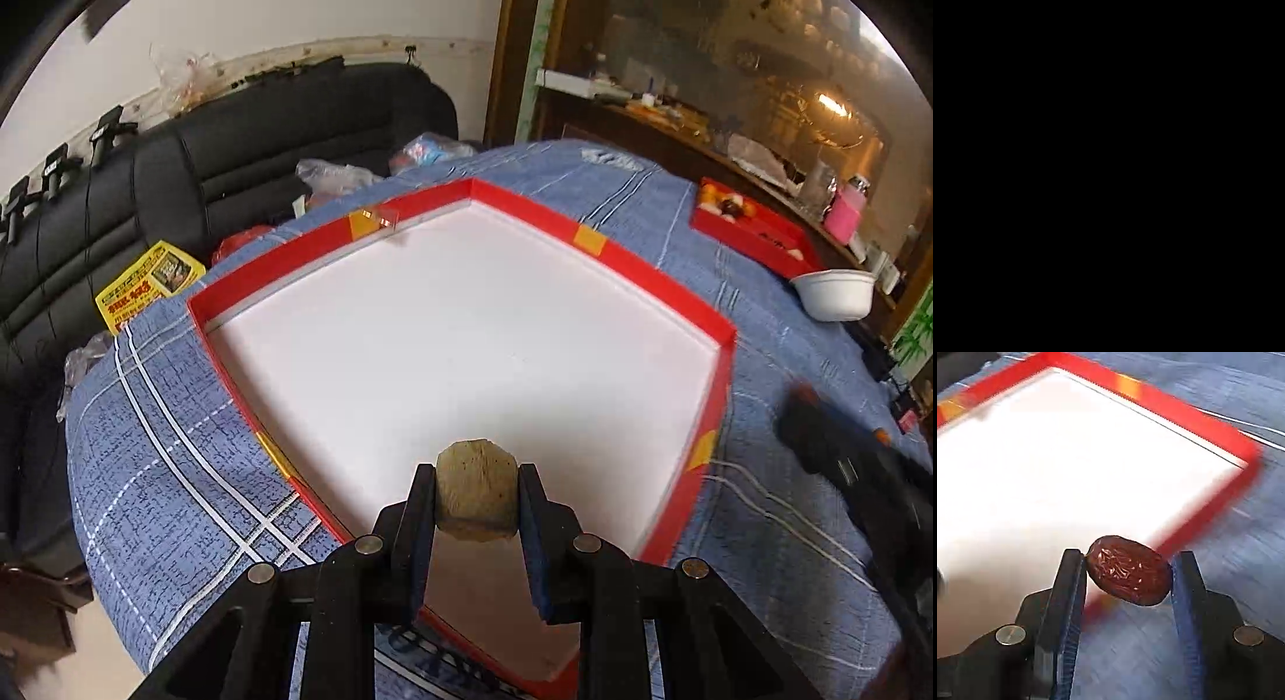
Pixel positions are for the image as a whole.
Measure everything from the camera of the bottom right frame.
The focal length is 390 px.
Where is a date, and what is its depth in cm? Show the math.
Location: (1129, 579)
Opposite edges: (1119, 599), (1138, 542)
Size in pixels = √((1138 − 1119)² + (599 − 542)²) = 60 px
True size ≈ 1.9 cm
Depth = focal length × true size / size in pixels = 390 × 1.9 / 60 = 12.3 cm
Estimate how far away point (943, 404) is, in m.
0.337
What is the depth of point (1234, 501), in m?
0.241
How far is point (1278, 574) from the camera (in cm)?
19.8
